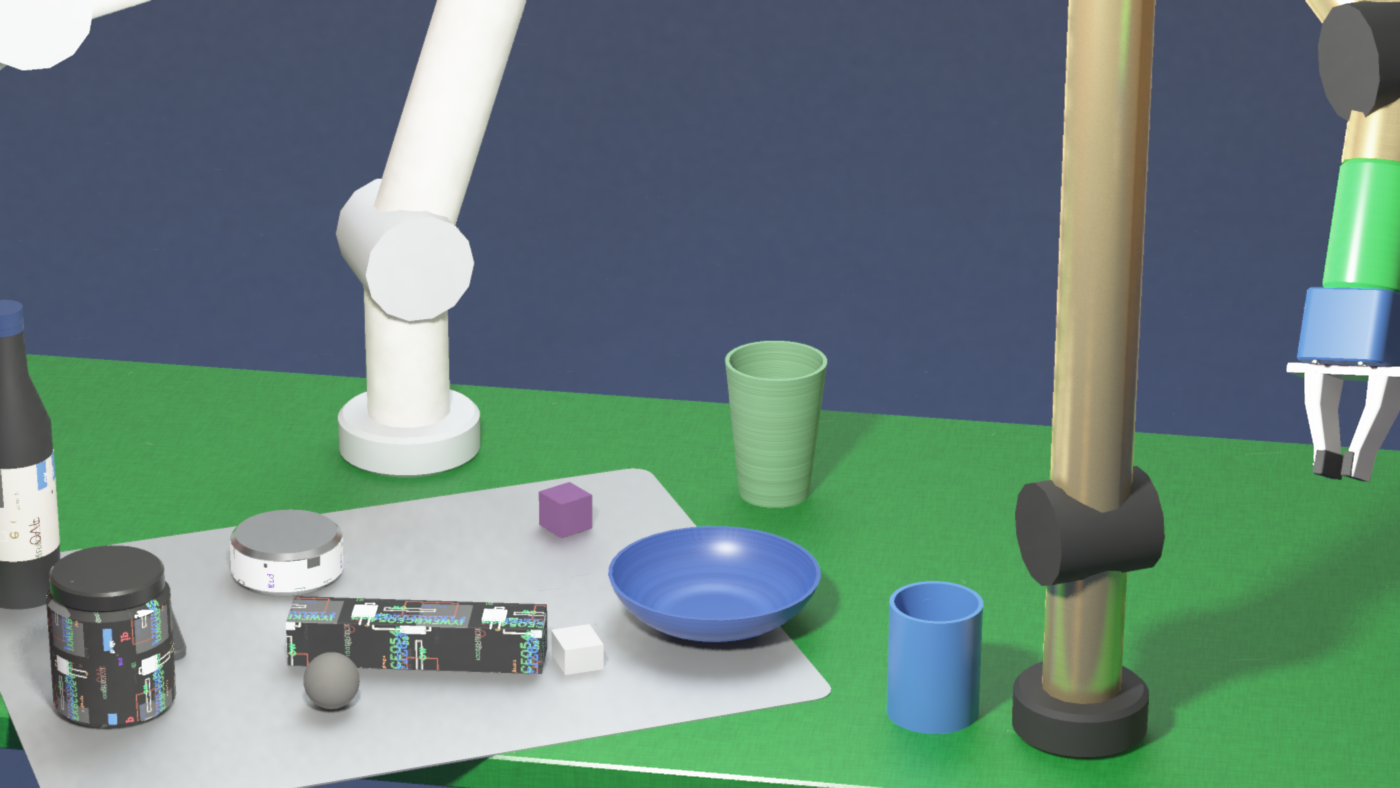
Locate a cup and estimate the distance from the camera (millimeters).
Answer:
(775, 419), 2991 millimeters

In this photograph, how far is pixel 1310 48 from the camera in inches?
261.29

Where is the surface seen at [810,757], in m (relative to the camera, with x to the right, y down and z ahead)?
(0.077, 0.252, 2.659)

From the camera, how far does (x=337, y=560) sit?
9.499ft

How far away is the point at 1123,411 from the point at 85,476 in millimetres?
926

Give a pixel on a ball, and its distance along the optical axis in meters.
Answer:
(331,680), 2.695 meters

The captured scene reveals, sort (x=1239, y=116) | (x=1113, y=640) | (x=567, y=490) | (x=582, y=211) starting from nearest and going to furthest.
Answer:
(x=1113, y=640) < (x=567, y=490) < (x=582, y=211) < (x=1239, y=116)

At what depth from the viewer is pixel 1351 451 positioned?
2.281 metres

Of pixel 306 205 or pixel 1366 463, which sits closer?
pixel 1366 463

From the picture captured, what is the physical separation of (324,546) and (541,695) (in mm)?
243

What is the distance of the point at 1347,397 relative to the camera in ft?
17.239

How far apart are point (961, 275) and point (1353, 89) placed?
3.351m

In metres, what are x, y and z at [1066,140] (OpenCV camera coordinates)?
(0.241, -0.167, 2.521)

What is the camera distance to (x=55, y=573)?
8.775 feet

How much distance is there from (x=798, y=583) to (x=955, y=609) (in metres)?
0.177

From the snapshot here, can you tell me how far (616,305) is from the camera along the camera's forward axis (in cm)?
554.6

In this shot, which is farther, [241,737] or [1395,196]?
[241,737]

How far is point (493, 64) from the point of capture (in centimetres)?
298.9

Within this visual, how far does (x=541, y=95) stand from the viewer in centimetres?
639.0
